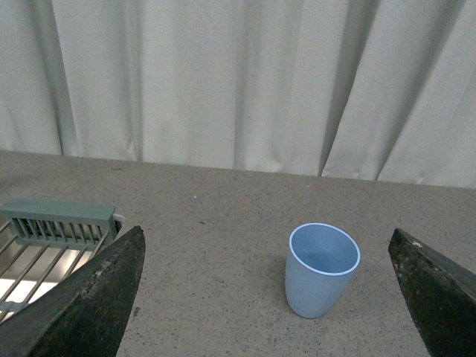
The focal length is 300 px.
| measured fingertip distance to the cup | 30.9 cm |
